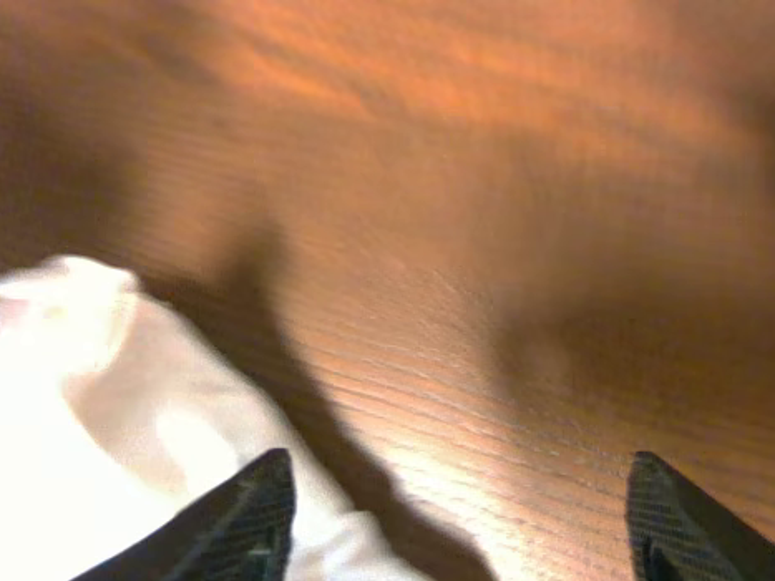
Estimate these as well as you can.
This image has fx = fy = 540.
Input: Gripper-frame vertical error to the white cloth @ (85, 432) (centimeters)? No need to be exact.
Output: down 3
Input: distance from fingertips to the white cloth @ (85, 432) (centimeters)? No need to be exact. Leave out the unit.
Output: 13
